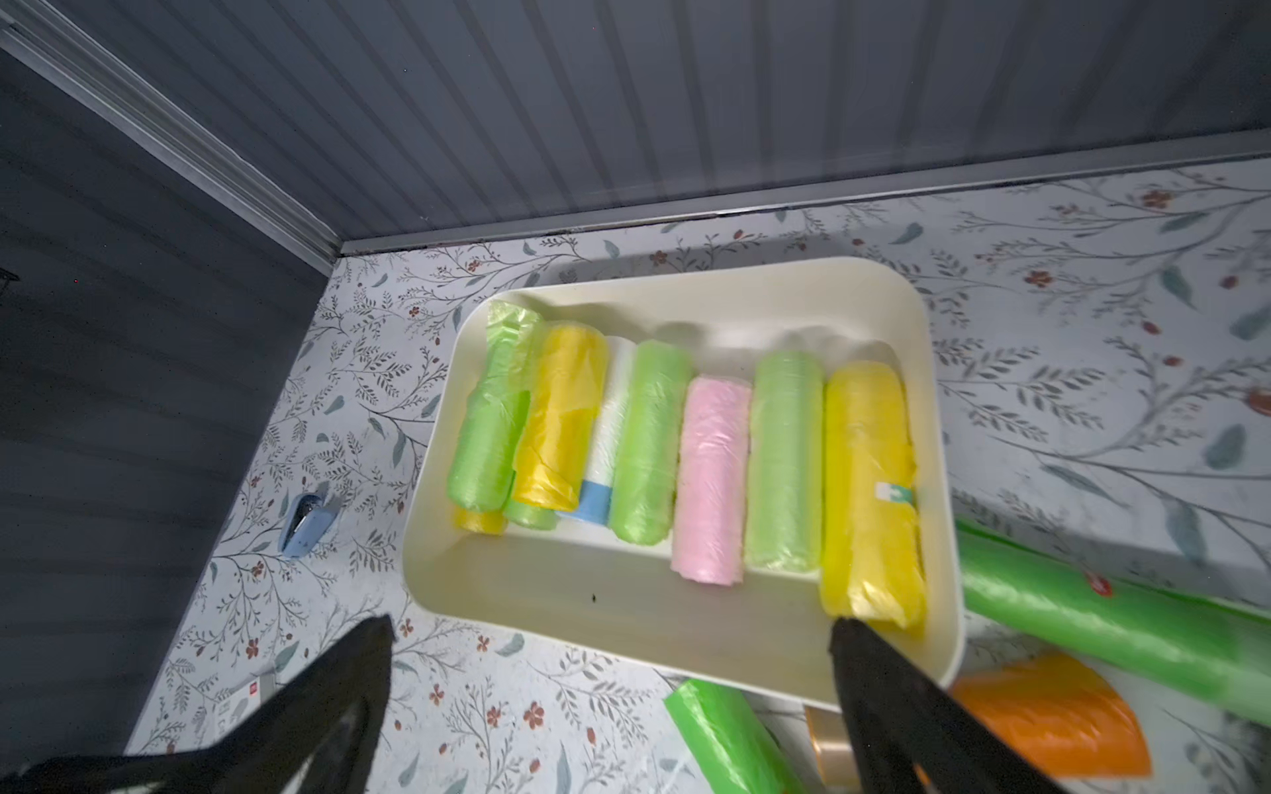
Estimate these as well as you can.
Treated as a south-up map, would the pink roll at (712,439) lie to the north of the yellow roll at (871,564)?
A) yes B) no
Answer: B)
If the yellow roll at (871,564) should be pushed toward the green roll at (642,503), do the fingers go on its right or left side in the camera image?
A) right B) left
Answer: A)
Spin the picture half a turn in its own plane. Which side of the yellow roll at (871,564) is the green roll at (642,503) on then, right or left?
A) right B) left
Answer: A)
